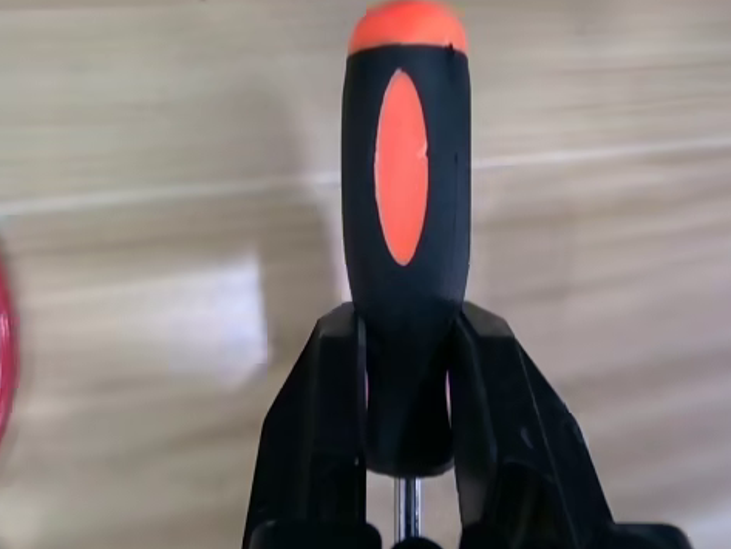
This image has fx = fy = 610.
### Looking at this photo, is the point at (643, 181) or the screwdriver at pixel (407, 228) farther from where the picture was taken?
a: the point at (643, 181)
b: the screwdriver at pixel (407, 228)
a: the point at (643, 181)

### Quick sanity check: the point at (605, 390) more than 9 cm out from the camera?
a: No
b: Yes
b: Yes

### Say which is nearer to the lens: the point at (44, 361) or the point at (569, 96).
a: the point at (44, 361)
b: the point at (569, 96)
a: the point at (44, 361)

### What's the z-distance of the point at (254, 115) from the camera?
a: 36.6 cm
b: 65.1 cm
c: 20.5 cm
c: 20.5 cm

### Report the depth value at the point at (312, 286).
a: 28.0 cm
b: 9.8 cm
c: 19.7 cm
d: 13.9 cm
c: 19.7 cm

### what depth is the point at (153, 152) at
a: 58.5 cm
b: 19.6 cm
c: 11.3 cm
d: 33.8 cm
b: 19.6 cm

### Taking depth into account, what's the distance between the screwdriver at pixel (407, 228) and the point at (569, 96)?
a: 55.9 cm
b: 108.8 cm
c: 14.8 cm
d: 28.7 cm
c: 14.8 cm

